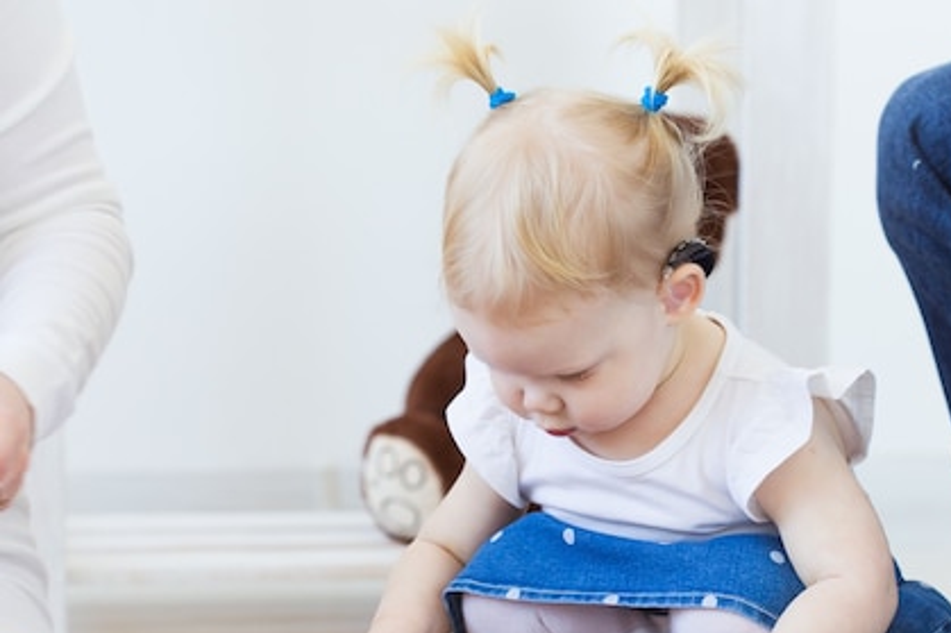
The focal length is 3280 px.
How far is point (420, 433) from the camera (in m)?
2.48
